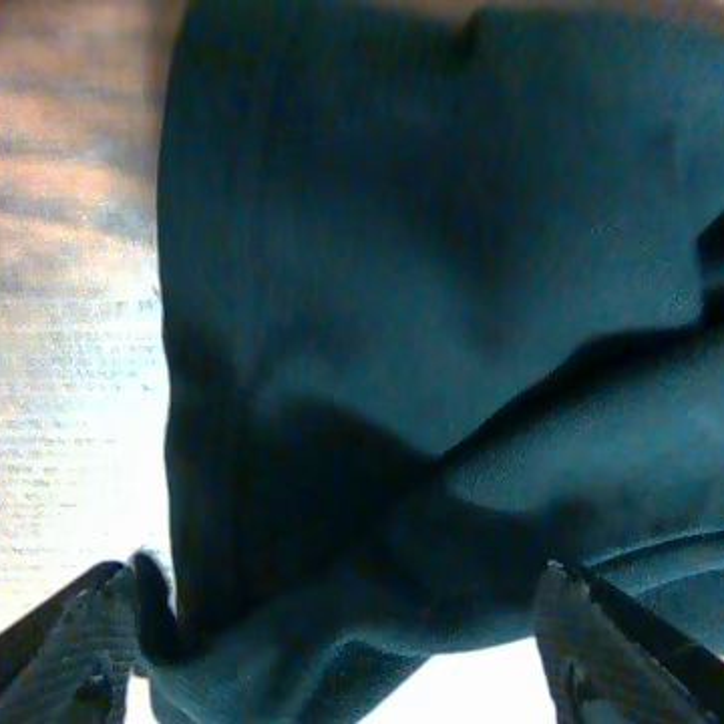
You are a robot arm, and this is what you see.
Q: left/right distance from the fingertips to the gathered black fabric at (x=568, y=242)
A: Right: 0.050 m
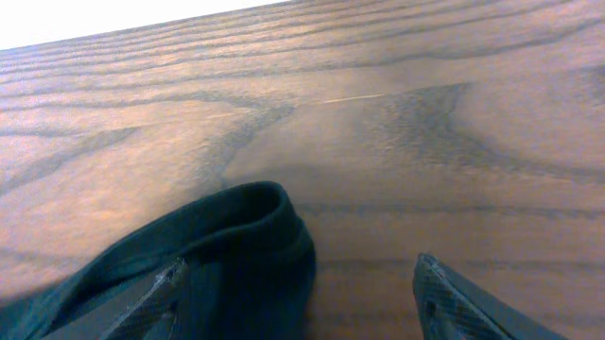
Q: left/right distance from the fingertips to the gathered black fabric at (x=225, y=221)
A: Left: 0.029 m
